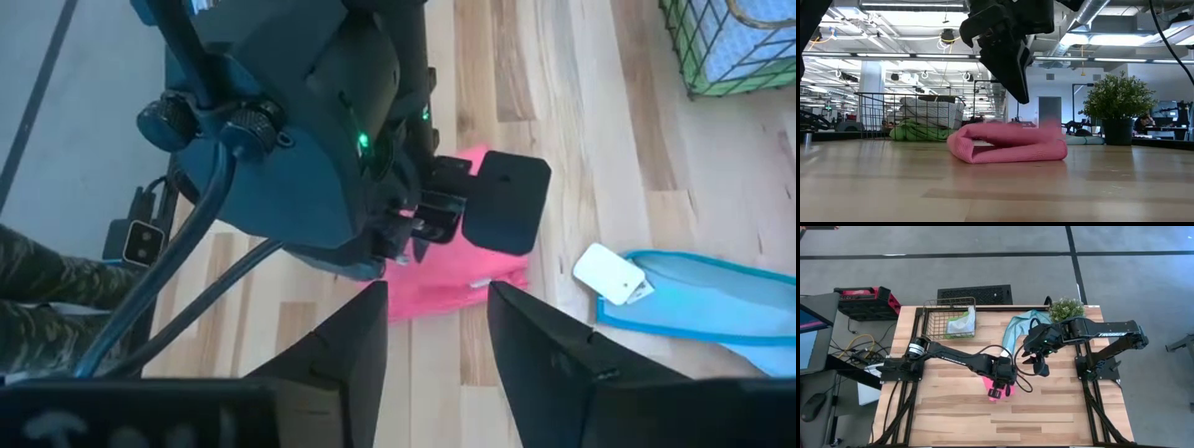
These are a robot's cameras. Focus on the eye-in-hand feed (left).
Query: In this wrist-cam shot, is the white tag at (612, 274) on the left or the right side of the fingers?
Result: right
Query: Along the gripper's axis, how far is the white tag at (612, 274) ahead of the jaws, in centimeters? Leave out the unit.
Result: 21.3
